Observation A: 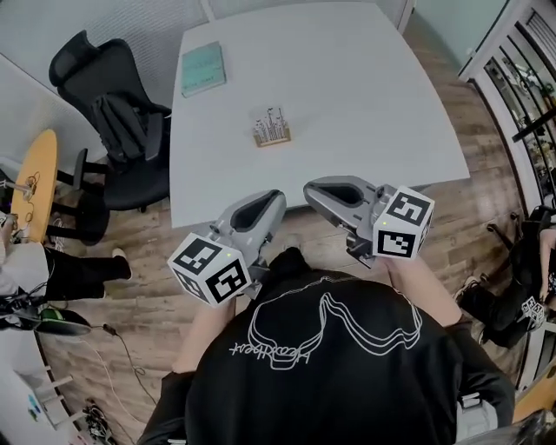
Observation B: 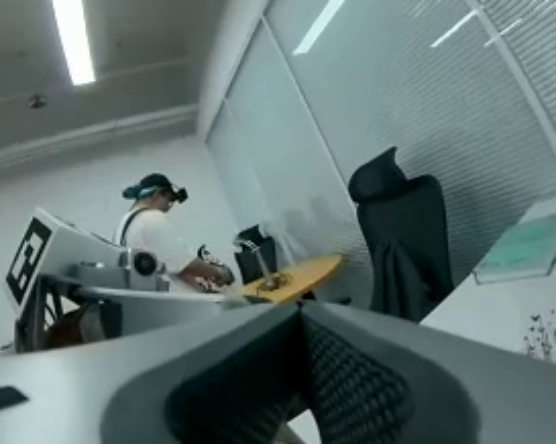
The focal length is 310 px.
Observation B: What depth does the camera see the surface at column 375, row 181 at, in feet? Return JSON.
{"result_ft": 4.0}
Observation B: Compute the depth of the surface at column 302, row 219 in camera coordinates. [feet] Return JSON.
{"result_ft": 7.8}
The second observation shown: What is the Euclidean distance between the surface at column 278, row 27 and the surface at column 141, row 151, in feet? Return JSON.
{"result_ft": 8.8}
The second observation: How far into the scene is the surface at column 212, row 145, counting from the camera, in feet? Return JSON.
{"result_ft": 12.3}
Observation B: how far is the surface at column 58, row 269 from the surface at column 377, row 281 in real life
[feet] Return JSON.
{"result_ft": 3.7}
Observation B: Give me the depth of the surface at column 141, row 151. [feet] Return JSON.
{"result_ft": 12.3}
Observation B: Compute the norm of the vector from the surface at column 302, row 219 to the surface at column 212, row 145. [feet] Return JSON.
{"result_ft": 6.3}
